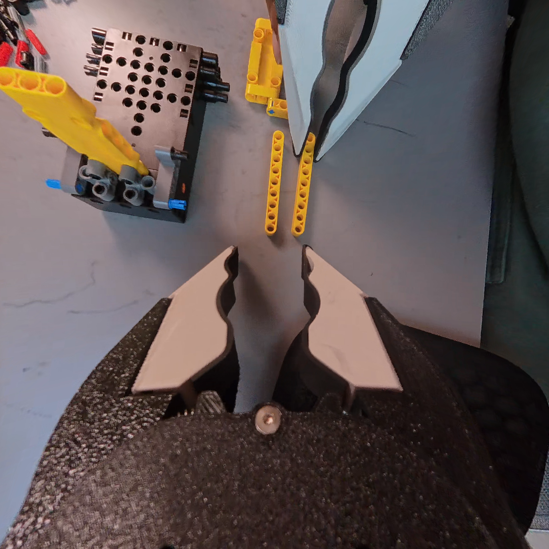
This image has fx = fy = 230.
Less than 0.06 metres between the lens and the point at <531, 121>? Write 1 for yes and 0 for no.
0

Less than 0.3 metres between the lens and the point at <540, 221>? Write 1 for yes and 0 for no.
1

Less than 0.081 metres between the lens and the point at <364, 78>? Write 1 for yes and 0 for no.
0

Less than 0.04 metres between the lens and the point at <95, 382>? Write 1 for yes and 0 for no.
0

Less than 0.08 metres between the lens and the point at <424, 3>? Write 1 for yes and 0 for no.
0

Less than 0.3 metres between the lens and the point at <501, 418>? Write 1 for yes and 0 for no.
1

